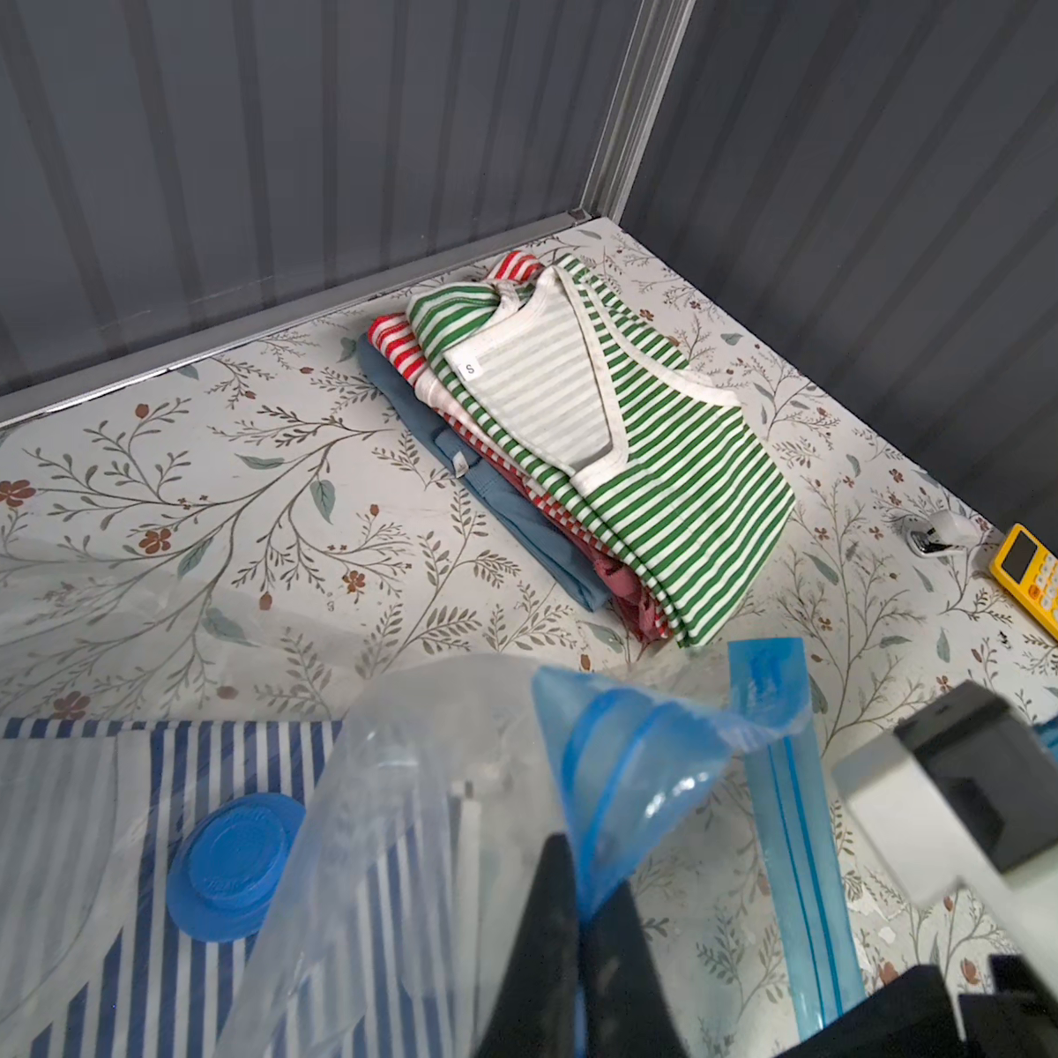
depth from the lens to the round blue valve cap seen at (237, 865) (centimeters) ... 24.3
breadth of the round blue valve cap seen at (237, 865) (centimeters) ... 4.5
